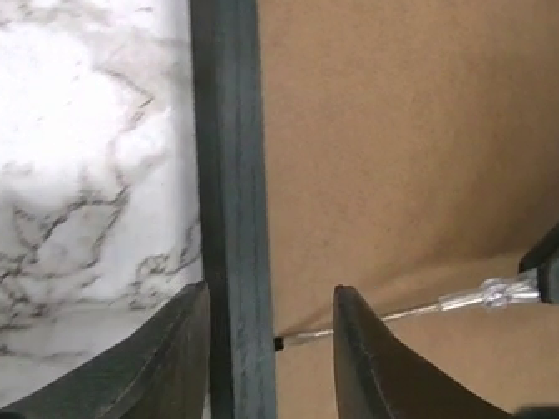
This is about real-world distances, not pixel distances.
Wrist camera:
How far are point (395, 7) and point (401, 57) from each other?
~1.7 cm.
I want the one farther from the camera, point (336, 40) or point (539, 35).
Point (539, 35).
does point (395, 7) exceed 13 cm in distance from the camera
Yes.
What depth does the camera see point (178, 83) at?
~19.0 cm.
What's the distance from my viewpoint to point (401, 57)?
~22.3 cm.
At what distance from the camera does point (24, 273) appear?
~16.8 cm.
Depth of point (147, 211) from the viewer?
~18.6 cm.
If I drew a straight line from point (147, 211) to point (539, 35), how long would it be?
~17.8 cm.
